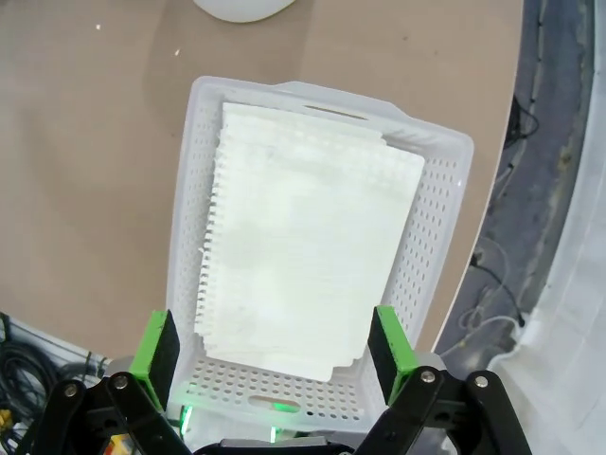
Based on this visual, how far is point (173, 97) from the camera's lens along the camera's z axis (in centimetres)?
28.9

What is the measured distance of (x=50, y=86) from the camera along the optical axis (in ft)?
0.908

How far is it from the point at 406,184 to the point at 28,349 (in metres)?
0.746

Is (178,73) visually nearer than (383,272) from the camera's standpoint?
Yes

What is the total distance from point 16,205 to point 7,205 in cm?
2.0

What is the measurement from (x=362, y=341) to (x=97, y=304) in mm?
301

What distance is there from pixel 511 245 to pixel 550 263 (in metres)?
0.265

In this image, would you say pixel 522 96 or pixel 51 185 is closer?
pixel 51 185

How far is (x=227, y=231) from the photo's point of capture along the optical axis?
1.022 ft

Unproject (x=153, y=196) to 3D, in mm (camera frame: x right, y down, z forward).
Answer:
(-146, -38, 312)

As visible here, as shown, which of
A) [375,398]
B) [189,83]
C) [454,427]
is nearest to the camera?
[454,427]

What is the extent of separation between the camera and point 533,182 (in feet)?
3.896

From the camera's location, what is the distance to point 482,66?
28.6 cm

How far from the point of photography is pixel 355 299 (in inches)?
13.34

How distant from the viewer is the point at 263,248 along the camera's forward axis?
1.048ft

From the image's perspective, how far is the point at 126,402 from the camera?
75 mm

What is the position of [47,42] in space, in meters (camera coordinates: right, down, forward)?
(-0.286, -0.216, 0.262)
